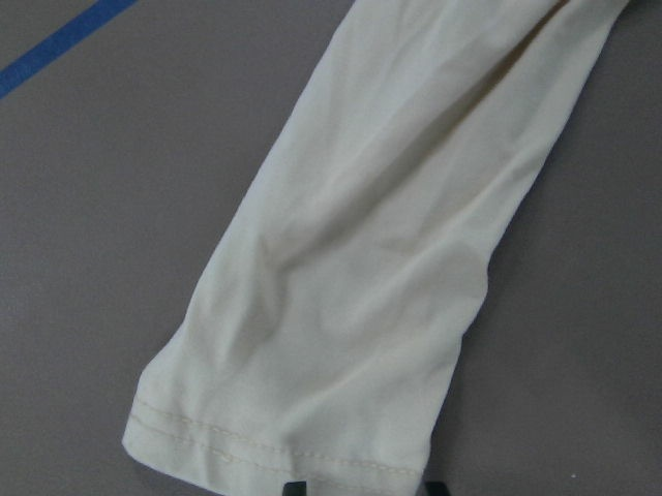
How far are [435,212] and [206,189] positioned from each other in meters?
0.08

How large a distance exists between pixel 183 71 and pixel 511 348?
0.16m

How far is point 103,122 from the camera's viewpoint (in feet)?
0.60

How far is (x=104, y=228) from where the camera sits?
0.585 feet

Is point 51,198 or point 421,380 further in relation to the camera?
point 51,198

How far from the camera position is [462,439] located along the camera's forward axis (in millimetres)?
164

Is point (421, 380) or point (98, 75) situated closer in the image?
point (421, 380)

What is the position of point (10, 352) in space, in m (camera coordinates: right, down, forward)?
(-0.117, 0.037, 0.174)

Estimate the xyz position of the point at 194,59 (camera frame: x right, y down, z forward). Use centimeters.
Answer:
(-5.2, -7.3, 18.4)

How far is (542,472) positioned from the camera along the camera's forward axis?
16.1 cm

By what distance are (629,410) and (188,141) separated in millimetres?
183

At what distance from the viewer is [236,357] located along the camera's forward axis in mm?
162

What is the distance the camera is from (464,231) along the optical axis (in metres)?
0.16

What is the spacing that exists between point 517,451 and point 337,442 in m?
0.06

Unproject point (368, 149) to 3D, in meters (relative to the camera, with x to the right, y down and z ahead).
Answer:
(0.013, -0.035, 0.164)

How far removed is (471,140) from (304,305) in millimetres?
82

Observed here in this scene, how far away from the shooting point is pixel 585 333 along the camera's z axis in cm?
16.6

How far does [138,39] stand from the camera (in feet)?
0.61

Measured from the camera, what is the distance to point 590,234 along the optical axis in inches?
6.68

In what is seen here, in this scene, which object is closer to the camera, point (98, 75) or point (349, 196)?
point (349, 196)

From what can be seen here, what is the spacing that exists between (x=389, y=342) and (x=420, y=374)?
0.048ft
